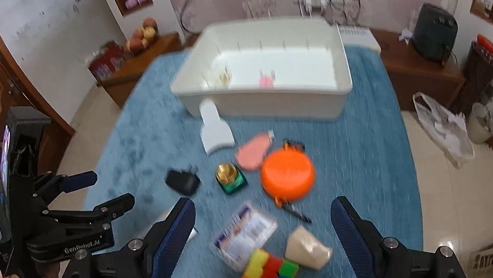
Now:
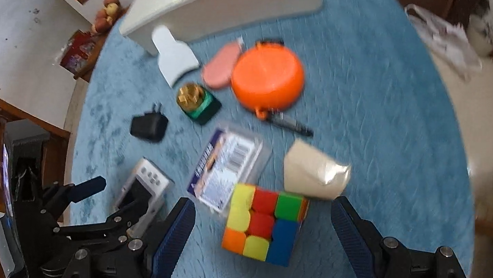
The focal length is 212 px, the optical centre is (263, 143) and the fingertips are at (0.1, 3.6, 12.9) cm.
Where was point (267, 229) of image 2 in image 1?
out of view
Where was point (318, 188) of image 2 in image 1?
[308, 260]
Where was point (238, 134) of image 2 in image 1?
[259, 213]
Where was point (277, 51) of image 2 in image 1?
[299, 155]
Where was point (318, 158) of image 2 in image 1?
[312, 240]
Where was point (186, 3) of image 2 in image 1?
[235, 92]
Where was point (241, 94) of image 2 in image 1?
[266, 183]
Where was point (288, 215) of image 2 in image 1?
[287, 274]
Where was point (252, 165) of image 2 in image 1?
[266, 237]
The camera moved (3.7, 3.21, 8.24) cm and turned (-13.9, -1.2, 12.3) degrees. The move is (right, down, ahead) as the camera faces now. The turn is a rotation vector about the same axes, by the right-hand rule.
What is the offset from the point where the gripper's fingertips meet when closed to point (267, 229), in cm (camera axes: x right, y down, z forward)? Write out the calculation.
In image 1: out of view, so can't triangulate
Depth ≈ 14.3 cm
Right of the camera ≈ 0.3 cm
Down from the camera ≈ 6.2 cm
From the fingertips = (right, down, depth) - fingertips = (0.3, 6.2, 14.3) - (0.1, 3.6, 12.9) = (0.2, 2.6, 1.4) cm
Between the fingers? no
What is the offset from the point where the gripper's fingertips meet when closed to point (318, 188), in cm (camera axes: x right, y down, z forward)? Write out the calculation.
In image 1: (308, 260)
Lens distortion: too large to triangulate
Depth ≈ 16.9 cm
Right of the camera ≈ 4.5 cm
Down from the camera ≈ 3.7 cm
From the fingertips = (right, down, depth) - fingertips = (4.5, 3.7, 16.9) - (0.1, 3.6, 12.9) = (4.4, 0.1, 4.0) cm
Between the fingers? no
